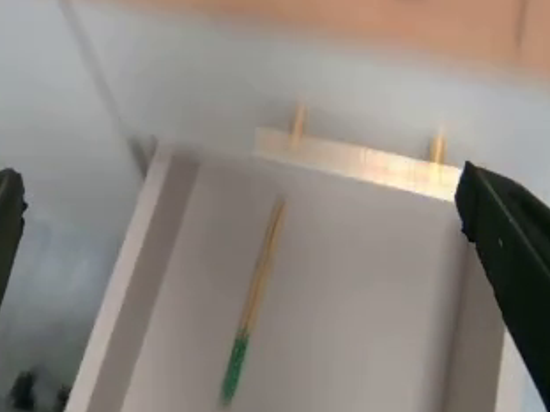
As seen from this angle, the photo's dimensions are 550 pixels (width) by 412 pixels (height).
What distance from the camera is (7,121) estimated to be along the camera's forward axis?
51.8 centimetres

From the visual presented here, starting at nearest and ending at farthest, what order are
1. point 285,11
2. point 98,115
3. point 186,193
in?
point 285,11 → point 98,115 → point 186,193

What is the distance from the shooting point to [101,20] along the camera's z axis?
0.323 metres

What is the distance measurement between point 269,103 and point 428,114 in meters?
0.099

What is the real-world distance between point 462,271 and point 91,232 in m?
0.634

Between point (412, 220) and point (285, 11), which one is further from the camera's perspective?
point (412, 220)

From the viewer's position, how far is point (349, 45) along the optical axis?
0.284 m

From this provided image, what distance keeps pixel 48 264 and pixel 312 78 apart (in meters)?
0.828

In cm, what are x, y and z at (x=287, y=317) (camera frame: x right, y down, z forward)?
(1.2, 12.6, 65.9)

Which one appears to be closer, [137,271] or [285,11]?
[285,11]

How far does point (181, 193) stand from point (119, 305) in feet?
0.526

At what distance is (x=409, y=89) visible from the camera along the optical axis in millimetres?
328

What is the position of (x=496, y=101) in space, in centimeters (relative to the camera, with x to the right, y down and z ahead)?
(11.6, -5.6, 32.4)

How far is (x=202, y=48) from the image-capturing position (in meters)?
0.333

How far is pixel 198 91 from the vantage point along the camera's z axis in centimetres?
38.9

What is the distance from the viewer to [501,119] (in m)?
0.340

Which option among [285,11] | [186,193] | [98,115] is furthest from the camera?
[186,193]

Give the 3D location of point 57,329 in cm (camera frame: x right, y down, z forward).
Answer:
(-38.4, 21.9, 97.9)

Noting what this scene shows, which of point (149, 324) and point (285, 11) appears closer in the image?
point (285, 11)

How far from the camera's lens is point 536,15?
0.943 ft

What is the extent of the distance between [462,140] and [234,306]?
0.361 meters

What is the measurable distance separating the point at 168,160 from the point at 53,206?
1.148 feet

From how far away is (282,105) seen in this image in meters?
0.382
